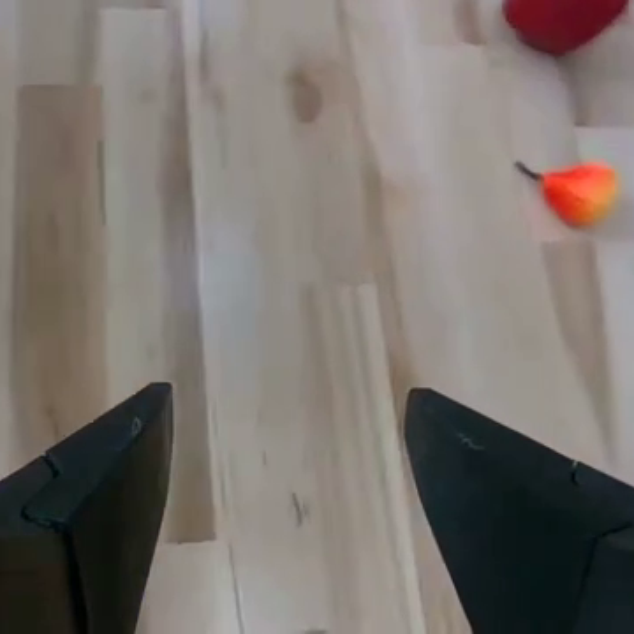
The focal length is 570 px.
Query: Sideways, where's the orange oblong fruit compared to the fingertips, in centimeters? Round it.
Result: Right 16 centimetres.
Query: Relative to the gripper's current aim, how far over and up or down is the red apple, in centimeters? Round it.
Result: Right 17 centimetres, then up 10 centimetres.
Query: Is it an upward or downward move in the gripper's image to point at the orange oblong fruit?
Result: Up.
